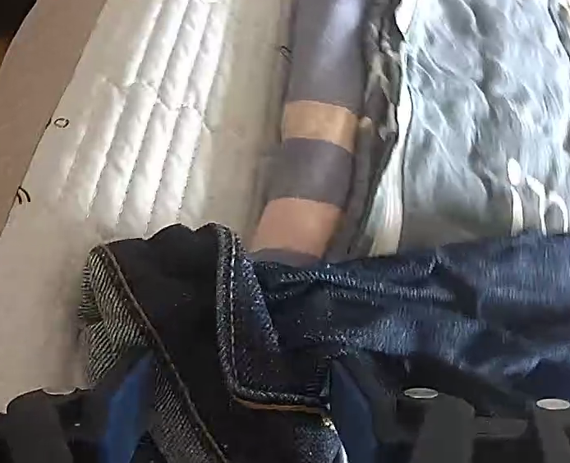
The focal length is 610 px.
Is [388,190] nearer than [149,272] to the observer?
No

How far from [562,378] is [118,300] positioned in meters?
0.170

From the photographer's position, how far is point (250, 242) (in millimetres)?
208

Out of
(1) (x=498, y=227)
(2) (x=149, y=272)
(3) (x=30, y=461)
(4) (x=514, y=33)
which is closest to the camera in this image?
(3) (x=30, y=461)

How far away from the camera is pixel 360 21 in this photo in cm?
27.3

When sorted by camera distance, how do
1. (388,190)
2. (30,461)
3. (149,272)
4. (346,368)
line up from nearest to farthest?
(30,461), (346,368), (149,272), (388,190)

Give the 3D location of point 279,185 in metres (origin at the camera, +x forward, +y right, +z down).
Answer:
(0.215, -0.002, -0.016)

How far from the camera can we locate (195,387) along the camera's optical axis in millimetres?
138

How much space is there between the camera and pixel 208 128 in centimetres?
22.0

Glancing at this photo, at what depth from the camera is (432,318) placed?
0.184 metres

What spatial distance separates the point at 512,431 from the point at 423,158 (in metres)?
0.178

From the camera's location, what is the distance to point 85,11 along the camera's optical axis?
232 millimetres

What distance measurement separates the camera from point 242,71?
242 mm

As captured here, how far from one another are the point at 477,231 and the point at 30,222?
18.6cm

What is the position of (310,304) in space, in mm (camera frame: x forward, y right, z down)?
(169, 7, 20)

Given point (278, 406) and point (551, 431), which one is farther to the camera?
point (278, 406)

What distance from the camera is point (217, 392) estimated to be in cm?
13.8

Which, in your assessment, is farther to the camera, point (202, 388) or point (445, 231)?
point (445, 231)

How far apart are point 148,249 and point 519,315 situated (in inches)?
5.56

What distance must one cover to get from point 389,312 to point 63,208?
10.2 centimetres

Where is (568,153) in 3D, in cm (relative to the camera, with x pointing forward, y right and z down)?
(38.4, 19.3, -5.2)

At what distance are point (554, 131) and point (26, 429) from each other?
37.4 centimetres

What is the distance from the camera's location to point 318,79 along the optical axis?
241 millimetres
